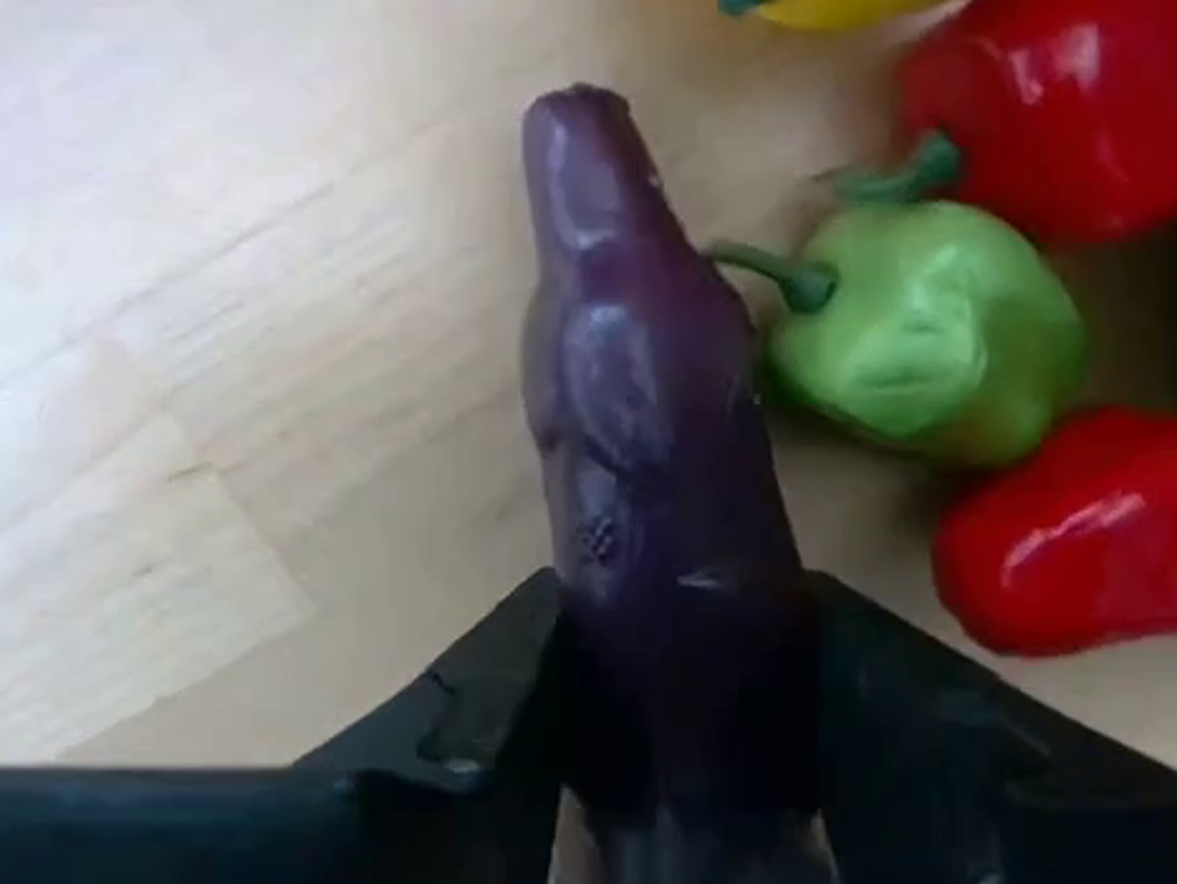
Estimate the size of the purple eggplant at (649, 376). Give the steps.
True size ~ 7.6 cm
Opposite edges: (606, 92), (715, 809)
Apparent size = sqrt((715 - 606)**2 + (809 - 92)**2) = 725 px
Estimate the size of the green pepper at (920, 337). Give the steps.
True size ~ 3.0 cm
Opposite edges: (779, 375), (1069, 298)
Apparent size = sqrt((1069 - 779)**2 + (375 - 298)**2) = 300 px
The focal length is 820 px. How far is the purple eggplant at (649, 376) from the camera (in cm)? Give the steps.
Depth = focal length * true size / apparent size = 820 * 7.6 / 725 = 8.6 cm
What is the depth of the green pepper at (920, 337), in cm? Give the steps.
Depth = focal length * true size / apparent size = 820 * 3.0 / 300 = 8.2 cm
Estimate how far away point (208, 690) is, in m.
0.12
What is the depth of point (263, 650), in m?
0.12
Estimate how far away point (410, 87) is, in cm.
9.5
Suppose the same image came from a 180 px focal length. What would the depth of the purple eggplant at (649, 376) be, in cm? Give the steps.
Depth = focal length * true size / apparent size = 180 * 7.6 / 725 = 1.9 cm
